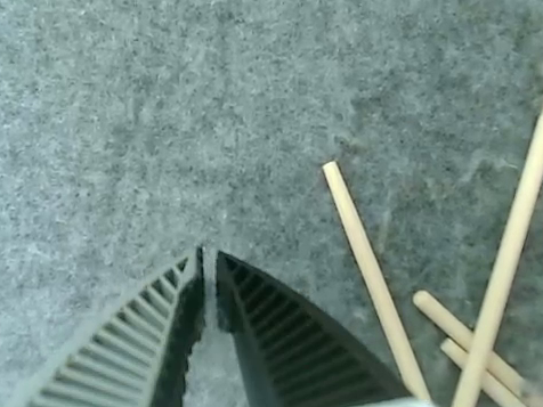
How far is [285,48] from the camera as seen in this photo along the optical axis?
6.47 inches

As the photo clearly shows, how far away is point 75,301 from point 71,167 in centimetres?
4.2

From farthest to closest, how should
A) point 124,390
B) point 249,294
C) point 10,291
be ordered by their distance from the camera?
point 10,291, point 249,294, point 124,390

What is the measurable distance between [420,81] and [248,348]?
0.11 meters

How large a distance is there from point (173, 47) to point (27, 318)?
0.10 metres

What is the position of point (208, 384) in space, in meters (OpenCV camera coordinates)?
(-0.019, 0.055, 0.159)

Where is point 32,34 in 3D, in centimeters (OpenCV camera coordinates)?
(-7.6, -5.4, 15.9)

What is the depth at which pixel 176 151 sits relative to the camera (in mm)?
161

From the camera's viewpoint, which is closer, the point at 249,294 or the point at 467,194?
the point at 249,294

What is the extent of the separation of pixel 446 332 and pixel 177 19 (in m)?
0.13

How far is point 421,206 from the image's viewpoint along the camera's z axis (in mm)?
166

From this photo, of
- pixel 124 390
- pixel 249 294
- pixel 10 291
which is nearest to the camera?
pixel 124 390

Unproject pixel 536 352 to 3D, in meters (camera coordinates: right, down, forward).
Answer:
(0.083, 0.046, 0.168)

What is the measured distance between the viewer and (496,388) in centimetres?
16.5

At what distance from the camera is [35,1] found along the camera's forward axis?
159 millimetres

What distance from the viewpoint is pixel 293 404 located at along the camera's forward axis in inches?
3.29

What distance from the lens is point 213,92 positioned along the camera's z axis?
0.532 ft

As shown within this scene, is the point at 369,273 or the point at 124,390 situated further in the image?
the point at 369,273

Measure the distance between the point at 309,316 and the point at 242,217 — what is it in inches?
2.39

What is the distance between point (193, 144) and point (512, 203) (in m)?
0.10

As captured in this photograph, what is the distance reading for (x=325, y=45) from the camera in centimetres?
16.5

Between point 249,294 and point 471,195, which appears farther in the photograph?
point 471,195

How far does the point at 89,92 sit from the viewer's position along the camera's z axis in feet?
0.52
